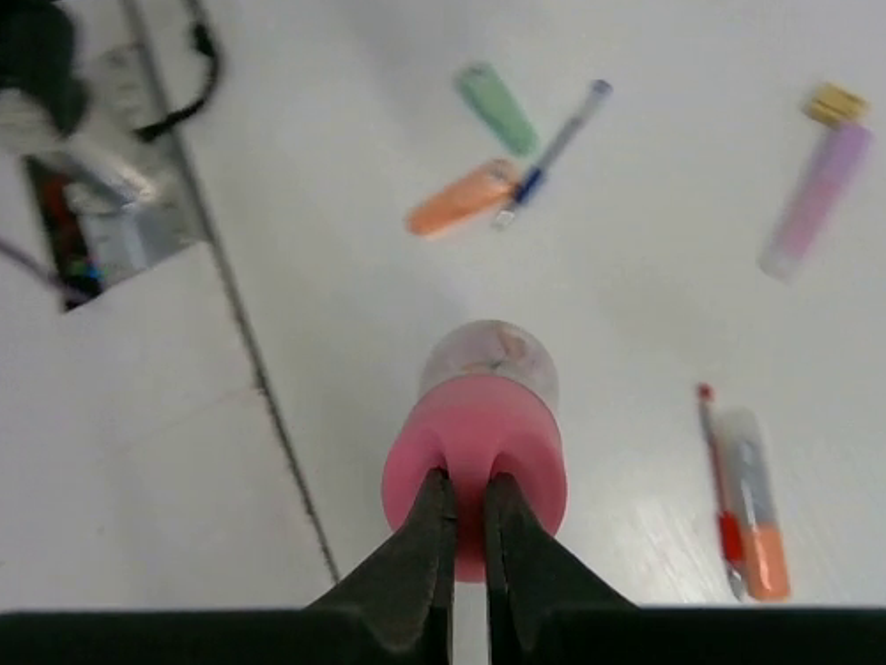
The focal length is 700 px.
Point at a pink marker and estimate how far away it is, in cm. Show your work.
Position in the image: (844, 151)
Edge pixels: (769, 274), (858, 126)
Size in pixels = √((858 - 769)² + (274 - 126)²) = 173 px
Actual size ≈ 12.3 cm
Depth = focal length · actual size / size in pixels = 700 · 12.3 / 173 = 49.8 cm
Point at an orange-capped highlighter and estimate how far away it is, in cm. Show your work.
Position in the image: (478, 191)
Edge pixels: (409, 231), (517, 169)
Size in pixels = √((517 - 409)² + (231 - 169)²) = 125 px
Actual size ≈ 9.0 cm
Depth = focal length · actual size / size in pixels = 700 · 9.0 / 125 = 50.4 cm
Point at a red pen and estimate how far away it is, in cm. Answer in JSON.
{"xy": [725, 519], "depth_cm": 44.2}
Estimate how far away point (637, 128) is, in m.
0.51
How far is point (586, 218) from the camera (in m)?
0.50
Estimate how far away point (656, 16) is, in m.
0.52
